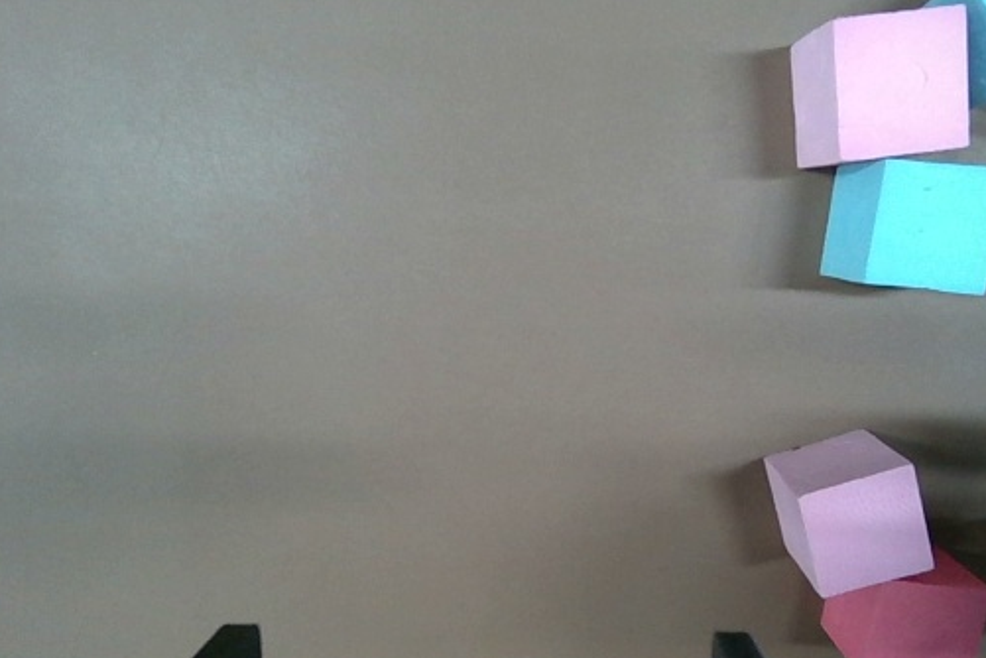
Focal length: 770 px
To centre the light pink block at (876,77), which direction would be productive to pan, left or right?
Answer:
right
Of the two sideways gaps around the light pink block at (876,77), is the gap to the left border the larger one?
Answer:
yes
